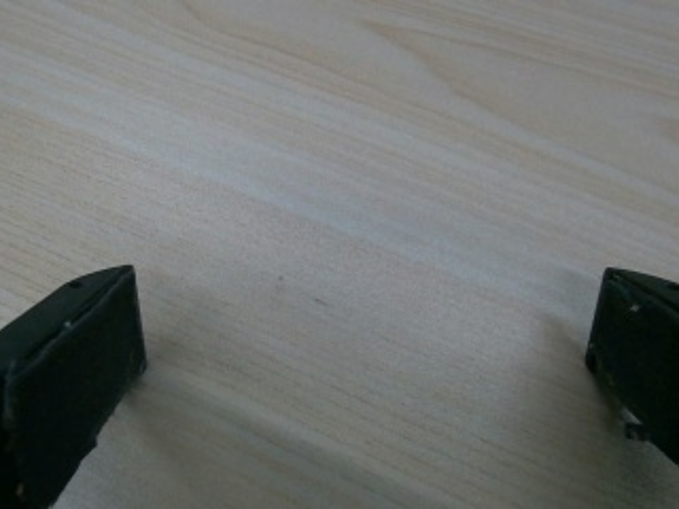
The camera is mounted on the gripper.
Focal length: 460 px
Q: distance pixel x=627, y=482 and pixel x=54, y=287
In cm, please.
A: Approximately 12.6 cm
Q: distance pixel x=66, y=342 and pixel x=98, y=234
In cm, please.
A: Approximately 5.5 cm
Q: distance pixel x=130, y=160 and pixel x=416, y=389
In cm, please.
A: Approximately 9.1 cm
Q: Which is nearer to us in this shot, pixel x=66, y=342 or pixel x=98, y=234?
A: Pixel x=66, y=342
